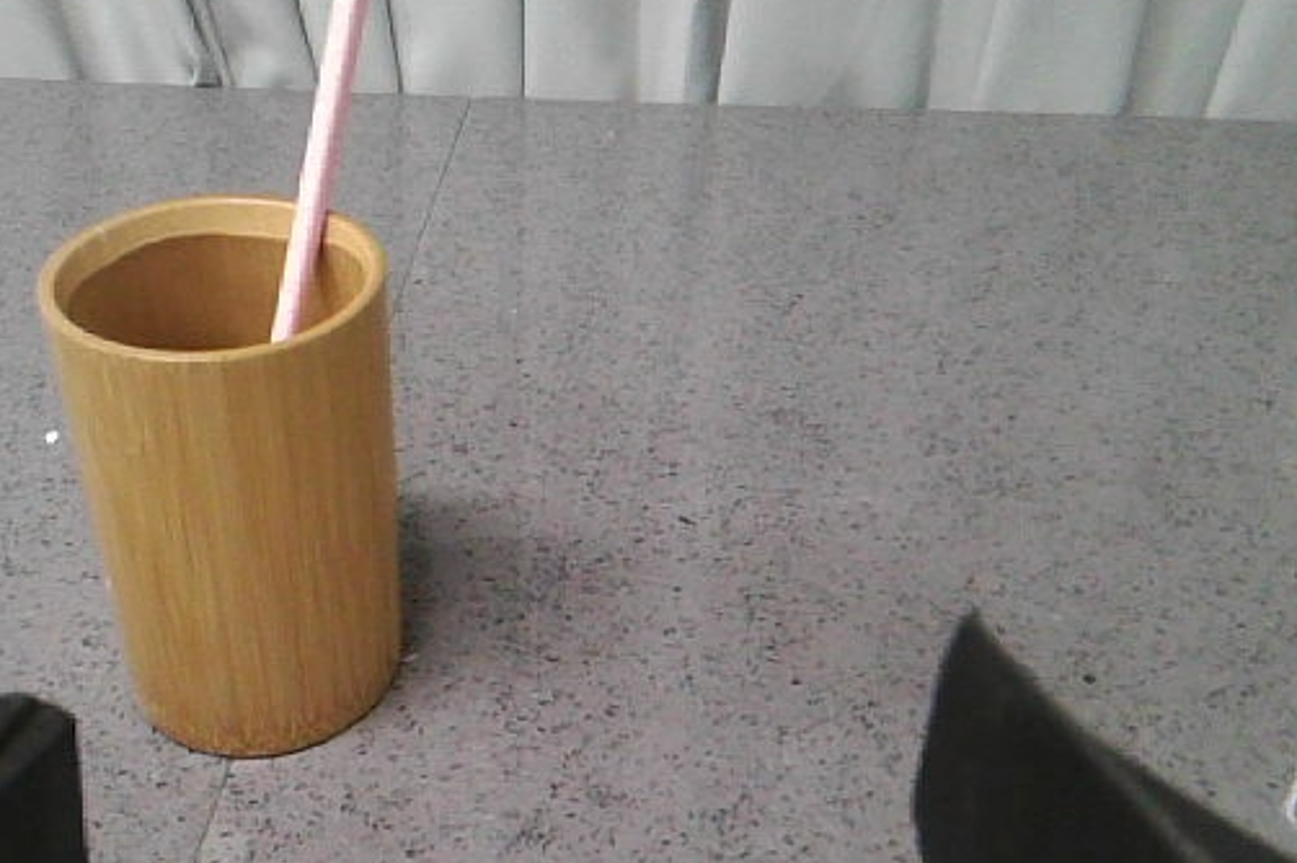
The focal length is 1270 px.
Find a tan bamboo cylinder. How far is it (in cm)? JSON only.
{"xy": [236, 456], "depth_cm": 28.8}
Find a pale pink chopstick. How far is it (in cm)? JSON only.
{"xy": [306, 249], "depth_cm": 31.7}
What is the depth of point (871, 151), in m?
0.659
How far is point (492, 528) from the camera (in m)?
0.425
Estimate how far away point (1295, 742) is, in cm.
34.8
